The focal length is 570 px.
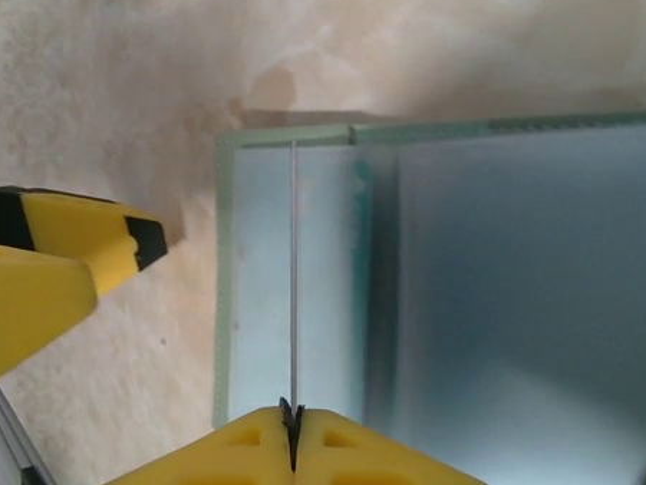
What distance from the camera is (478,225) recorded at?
0.384ft

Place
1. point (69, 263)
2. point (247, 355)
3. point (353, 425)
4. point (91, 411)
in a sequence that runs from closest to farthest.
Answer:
point (353, 425) → point (69, 263) → point (247, 355) → point (91, 411)

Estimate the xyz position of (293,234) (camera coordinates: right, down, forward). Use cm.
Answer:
(-0.9, -0.2, 16.1)

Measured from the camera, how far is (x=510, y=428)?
0.381 ft

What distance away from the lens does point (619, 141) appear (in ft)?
0.312

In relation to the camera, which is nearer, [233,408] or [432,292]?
[432,292]

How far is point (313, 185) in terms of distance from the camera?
0.507 ft

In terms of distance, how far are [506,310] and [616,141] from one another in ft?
0.124

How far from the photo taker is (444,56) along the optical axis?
0.130 m

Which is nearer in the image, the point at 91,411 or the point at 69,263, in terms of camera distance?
the point at 69,263

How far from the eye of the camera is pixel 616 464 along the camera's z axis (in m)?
0.101

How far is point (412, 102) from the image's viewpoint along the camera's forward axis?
13.8 centimetres

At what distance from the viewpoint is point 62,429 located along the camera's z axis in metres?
0.416

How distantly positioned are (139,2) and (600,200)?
0.230 meters

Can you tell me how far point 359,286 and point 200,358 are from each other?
0.112m

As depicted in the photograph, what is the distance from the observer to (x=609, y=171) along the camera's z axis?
0.317ft

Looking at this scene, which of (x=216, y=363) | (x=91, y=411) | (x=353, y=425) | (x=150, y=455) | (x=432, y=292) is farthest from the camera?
(x=91, y=411)

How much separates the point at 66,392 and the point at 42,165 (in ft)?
0.548

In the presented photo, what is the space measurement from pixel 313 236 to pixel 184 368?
0.122m

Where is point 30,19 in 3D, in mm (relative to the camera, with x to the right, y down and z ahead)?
(-220, -168, 407)

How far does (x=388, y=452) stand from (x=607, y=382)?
0.157 feet

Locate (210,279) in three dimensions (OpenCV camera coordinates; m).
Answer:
(-0.045, 0.014, 0.222)

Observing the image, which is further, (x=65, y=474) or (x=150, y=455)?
(x=65, y=474)
